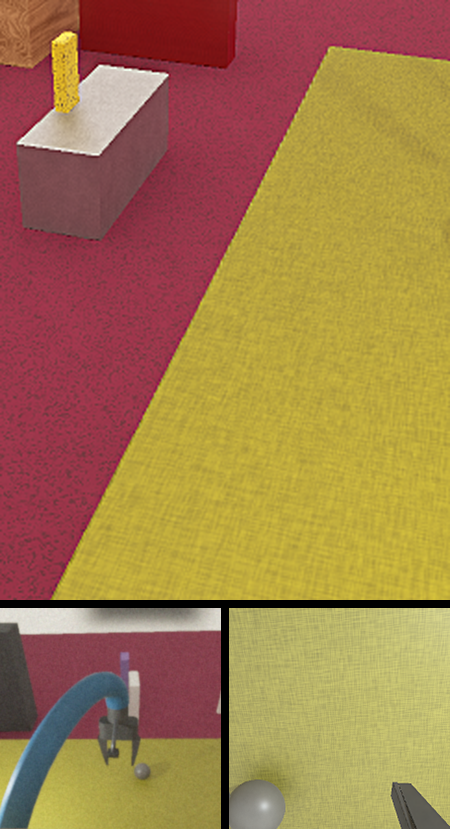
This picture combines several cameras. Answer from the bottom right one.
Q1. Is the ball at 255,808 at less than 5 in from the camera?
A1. no

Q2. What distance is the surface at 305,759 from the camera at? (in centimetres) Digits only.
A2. 30.5

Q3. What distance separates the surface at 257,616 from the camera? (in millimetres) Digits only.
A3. 262

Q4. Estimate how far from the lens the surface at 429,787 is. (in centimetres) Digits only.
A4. 31.8

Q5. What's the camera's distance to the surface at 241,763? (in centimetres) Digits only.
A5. 30.6

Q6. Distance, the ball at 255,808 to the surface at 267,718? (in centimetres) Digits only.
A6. 9.9

